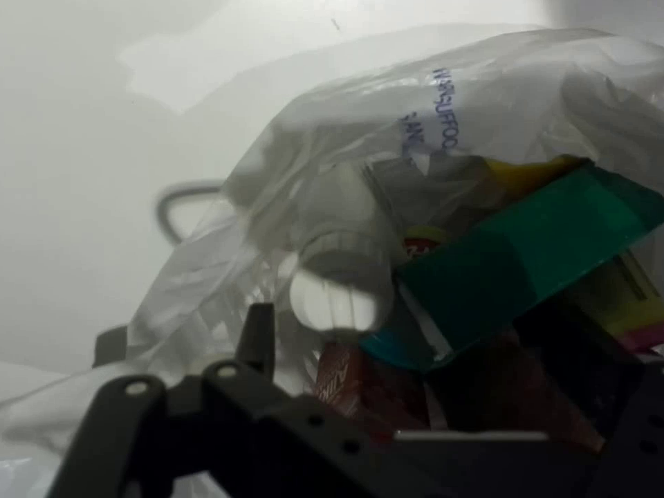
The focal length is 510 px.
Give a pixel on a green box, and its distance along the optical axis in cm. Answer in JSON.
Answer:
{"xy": [536, 256], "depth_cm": 18.2}

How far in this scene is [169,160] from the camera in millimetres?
260

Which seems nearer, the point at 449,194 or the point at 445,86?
the point at 445,86

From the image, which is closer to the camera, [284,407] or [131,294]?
[284,407]

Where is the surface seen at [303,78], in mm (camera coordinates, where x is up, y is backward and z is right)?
(81, -241, -13)

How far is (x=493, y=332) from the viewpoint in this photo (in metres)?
0.17

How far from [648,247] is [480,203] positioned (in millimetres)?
83

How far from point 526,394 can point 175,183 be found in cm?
19.7

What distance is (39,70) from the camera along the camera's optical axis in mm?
247

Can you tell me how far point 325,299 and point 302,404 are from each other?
62 millimetres

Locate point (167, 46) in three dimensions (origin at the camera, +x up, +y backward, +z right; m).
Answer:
(0.096, -0.239, -0.078)

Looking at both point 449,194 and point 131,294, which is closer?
point 449,194

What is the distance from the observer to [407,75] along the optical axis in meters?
0.17

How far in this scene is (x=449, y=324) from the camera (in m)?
0.17

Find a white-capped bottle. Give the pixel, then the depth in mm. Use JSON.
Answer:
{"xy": [342, 297], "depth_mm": 155}

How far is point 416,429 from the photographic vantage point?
0.22 meters

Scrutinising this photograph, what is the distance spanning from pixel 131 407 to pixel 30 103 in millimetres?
218

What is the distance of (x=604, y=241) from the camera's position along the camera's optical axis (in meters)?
0.19

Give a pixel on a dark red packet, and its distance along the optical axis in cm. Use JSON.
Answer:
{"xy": [369, 391], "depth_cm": 22.6}

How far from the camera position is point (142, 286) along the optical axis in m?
0.29
